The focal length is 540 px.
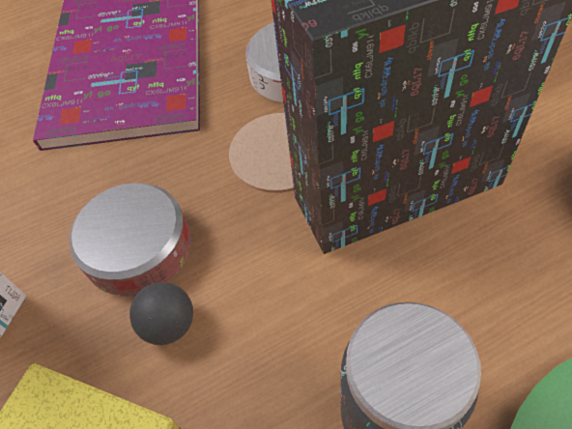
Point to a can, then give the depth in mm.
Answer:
(129, 238), 396 mm

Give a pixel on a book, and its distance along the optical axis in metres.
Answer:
(122, 69), 0.532 metres

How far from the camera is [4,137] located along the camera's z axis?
20.22 inches

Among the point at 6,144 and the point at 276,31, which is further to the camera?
the point at 6,144

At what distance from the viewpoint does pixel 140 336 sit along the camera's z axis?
0.36 meters

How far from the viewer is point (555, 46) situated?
322 mm

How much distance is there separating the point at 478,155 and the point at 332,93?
0.15 meters

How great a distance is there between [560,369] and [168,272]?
0.893ft

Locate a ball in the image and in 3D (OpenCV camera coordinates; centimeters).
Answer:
(161, 313), at (-8.1, 6.4, 35.4)

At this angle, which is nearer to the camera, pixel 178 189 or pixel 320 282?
pixel 320 282

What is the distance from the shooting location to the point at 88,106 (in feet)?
1.66

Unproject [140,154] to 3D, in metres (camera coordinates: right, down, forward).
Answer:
(-0.129, -0.054, 0.488)

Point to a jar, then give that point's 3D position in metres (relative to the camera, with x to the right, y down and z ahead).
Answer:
[408,381], at (0.058, 0.079, 0.257)

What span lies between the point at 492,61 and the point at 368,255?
165 mm

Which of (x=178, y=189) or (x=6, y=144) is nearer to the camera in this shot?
(x=178, y=189)

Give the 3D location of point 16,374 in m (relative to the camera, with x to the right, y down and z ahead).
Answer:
(-0.188, 0.112, 0.382)

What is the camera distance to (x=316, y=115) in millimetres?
291

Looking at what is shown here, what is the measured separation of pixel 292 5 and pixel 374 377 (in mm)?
184

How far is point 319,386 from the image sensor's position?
35.9 centimetres

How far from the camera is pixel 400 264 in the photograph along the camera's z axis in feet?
1.33

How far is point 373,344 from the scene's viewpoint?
269 millimetres
